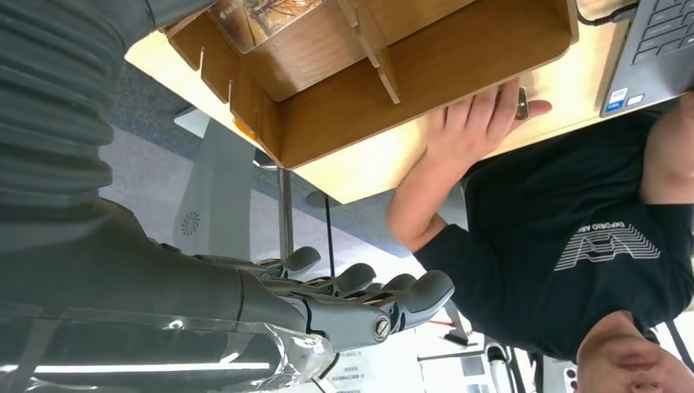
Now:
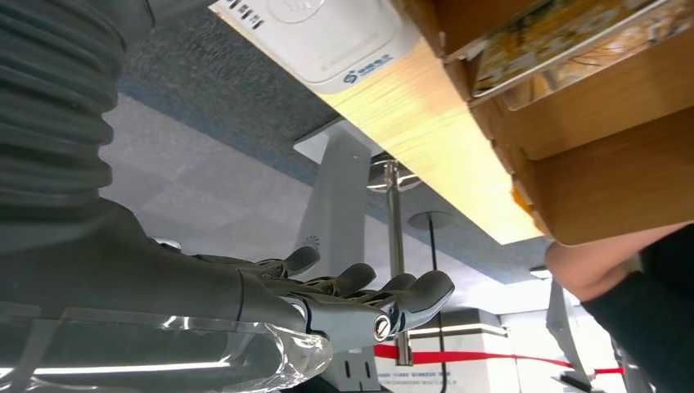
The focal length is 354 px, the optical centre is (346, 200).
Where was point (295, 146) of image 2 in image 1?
[176, 120]
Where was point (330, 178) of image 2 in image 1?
[211, 153]
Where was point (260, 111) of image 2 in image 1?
[131, 80]
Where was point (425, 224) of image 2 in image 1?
[321, 203]
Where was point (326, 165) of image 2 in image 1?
[208, 141]
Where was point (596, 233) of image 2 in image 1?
[305, 157]
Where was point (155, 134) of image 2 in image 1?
out of view
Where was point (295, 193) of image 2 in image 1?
[181, 171]
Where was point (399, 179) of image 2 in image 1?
hidden
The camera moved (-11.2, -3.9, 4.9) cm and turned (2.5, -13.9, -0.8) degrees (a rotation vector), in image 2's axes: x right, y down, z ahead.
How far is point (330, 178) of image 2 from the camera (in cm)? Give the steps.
Same point in image 1: (211, 153)
Lens distortion: small
Corrected for the turn = (211, 153) rotated by (-2.5, 13.9, 0.8) degrees = (304, 170)
Parallax in x = 304 - 330 = -26 px
Pixels from centre = 304 - 346 = -42 px
Depth = (focal length × move right - pixels from centre × move ahead) / parallax = (354 × (-11.2) - (-42) × 4.9) / (-26) = (-3964.8 - (-205.8)) / (-26) = -3759 / (-26) = 144.6 cm
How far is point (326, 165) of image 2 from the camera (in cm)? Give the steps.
Same point in image 1: (208, 141)
Lens distortion: small
Corrected for the turn = (208, 141) rotated by (-2.5, 13.9, 0.8) degrees = (301, 159)
Parallax in x = 301 - 326 = -25 px
Pixels from centre = 301 - 346 = -45 px
Depth = (focal length × move right - pixels from centre × move ahead) / parallax = (354 × (-11.2) - (-45) × 4.9) / (-25) = (-3964.8 - (-220.5)) / (-25) = -3744.3 / (-25) = 149.8 cm
